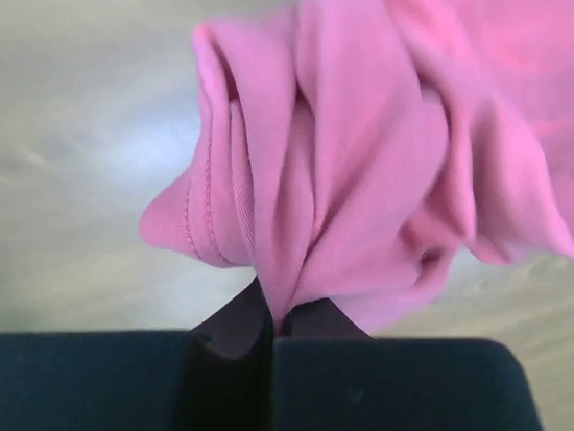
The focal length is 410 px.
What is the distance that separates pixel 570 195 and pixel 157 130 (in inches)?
12.19

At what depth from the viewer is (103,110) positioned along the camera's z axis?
1.024ft

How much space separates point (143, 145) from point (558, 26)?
32.6cm

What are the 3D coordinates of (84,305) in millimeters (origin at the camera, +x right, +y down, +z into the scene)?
(-167, 74, 343)

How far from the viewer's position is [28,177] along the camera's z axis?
0.322 meters

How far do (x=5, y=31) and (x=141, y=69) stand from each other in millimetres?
98

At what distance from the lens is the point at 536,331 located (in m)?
0.356

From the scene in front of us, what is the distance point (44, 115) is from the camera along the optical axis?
31.2 centimetres

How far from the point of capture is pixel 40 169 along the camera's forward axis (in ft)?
1.051

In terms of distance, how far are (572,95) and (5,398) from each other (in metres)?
0.371

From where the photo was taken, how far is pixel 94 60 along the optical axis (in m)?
0.305

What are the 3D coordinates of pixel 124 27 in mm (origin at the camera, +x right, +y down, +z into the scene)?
(-119, -138, 301)

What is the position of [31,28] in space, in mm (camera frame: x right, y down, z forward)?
(-185, -136, 300)

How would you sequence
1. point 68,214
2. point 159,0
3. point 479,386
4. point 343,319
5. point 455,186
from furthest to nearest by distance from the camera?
1. point 68,214
2. point 159,0
3. point 455,186
4. point 343,319
5. point 479,386

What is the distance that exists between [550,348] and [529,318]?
0.123 feet

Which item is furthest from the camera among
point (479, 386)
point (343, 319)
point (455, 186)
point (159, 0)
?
point (159, 0)

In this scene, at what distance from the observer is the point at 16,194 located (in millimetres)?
324

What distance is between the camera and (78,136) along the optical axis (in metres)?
0.316

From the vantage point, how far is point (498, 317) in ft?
1.156

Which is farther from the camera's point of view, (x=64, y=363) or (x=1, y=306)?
(x=1, y=306)

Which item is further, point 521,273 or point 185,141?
point 521,273

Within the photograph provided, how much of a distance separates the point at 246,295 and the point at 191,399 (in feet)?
0.210

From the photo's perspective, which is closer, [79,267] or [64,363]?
[64,363]
